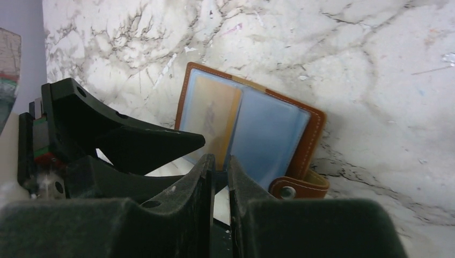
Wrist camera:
Prompt: What's the distance between the gripper's fingertips and the card holder at <259, 126> in centimetres?
Response: Around 5 centimetres.

